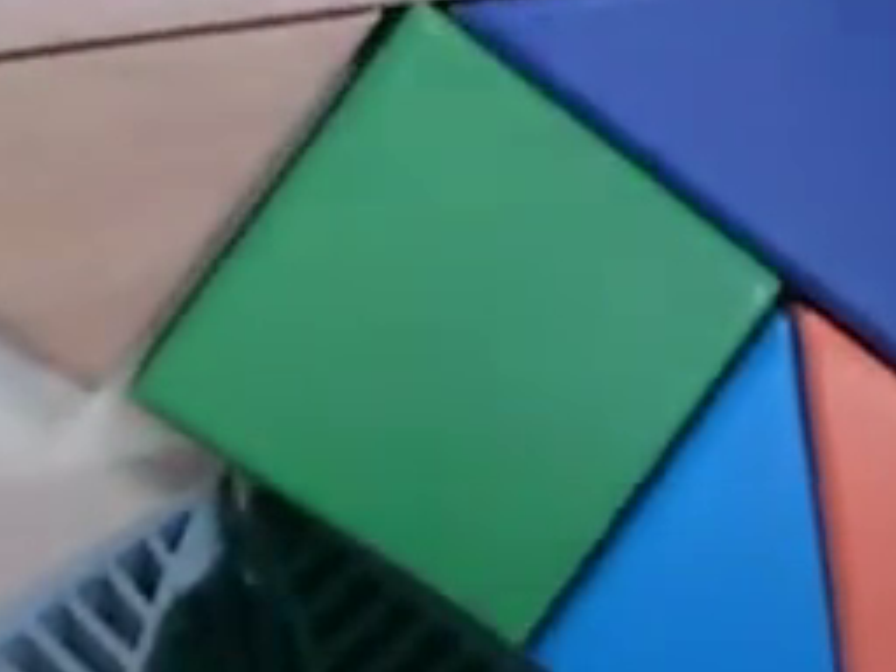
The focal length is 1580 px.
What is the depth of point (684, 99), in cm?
11.8
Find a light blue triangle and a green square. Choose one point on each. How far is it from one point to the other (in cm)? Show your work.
Light blue triangle: at (715, 607), depth ≈ 12.1 cm
Green square: at (456, 313), depth ≈ 11.7 cm
Offset in the image plane ≈ 3.0 cm
Depth offset = 12.1 − 11.7 = 0.4 cm
Distance = √(offset in the image plane² + depth offset²) = √(3.0² + 0.4²) = 3.0 cm
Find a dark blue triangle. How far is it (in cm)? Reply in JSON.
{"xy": [855, 152], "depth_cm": 11.9}
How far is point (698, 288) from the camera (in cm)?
11.8
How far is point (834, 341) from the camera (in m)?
0.120
